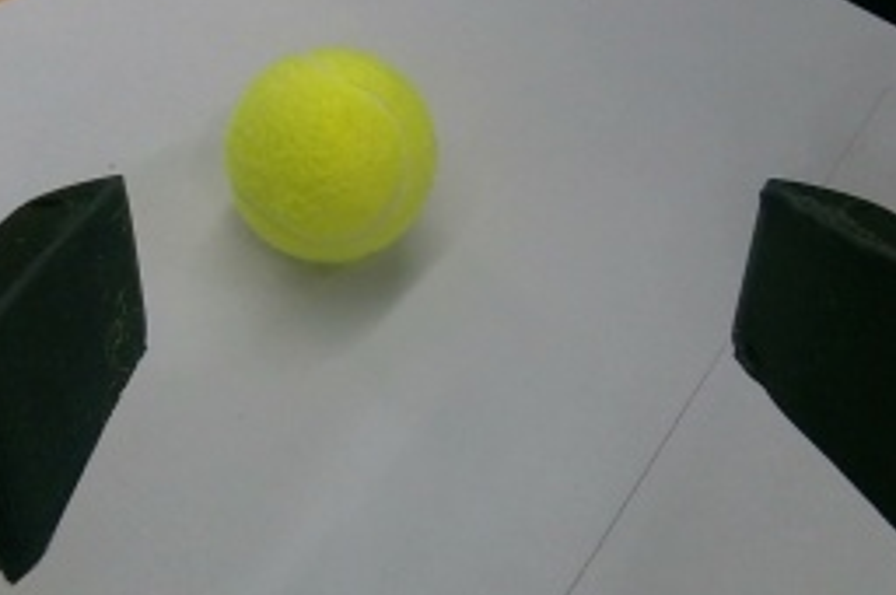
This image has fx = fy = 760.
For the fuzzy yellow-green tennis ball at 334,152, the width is 6.1 cm.
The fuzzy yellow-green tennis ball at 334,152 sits 21.0 cm from the camera.
